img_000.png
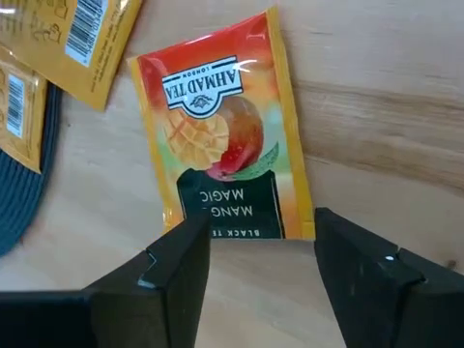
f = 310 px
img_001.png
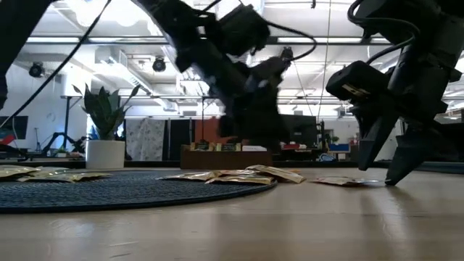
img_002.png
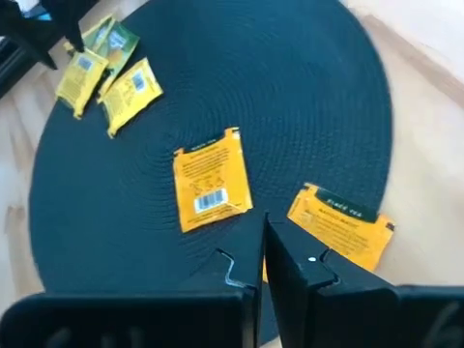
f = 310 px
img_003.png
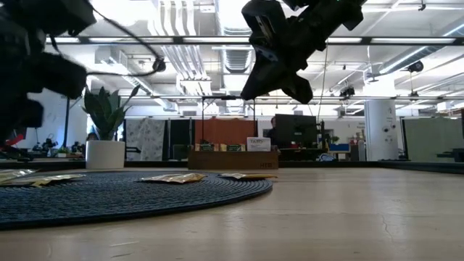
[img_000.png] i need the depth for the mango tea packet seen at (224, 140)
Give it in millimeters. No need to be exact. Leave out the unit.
114
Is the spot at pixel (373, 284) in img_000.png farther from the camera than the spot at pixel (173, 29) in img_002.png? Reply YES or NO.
NO
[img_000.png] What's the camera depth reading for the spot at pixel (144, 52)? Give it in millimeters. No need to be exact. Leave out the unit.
124
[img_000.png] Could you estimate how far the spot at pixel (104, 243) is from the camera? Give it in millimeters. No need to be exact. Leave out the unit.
167
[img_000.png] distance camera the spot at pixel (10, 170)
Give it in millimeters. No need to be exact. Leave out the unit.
185
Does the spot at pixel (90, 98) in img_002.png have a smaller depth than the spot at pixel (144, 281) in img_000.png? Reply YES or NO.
NO
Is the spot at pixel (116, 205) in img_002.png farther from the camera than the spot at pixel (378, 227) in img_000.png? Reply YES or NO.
YES
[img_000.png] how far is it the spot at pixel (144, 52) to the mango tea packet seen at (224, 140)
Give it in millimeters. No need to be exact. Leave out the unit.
49
